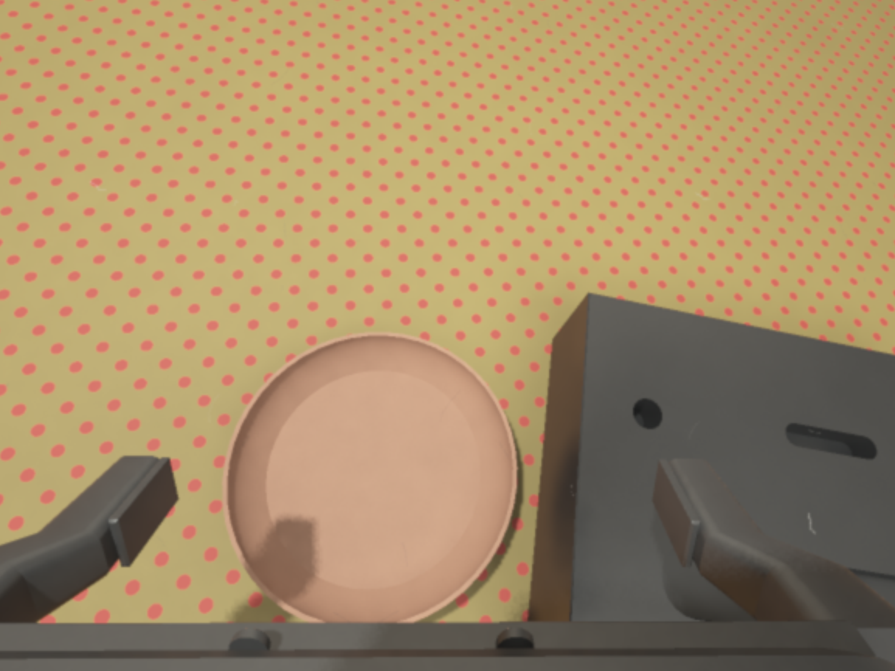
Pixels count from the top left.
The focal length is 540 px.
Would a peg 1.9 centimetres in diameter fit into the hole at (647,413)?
no
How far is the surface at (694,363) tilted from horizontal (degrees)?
about 0 degrees
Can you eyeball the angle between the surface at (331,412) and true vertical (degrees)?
about 90 degrees
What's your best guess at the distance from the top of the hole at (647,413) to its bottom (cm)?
about 1.4 centimetres
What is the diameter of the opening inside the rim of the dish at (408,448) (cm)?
about 9.3 centimetres
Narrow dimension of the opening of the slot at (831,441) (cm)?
about 0.8 centimetres
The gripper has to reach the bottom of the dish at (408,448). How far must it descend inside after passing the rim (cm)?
about 1.4 centimetres
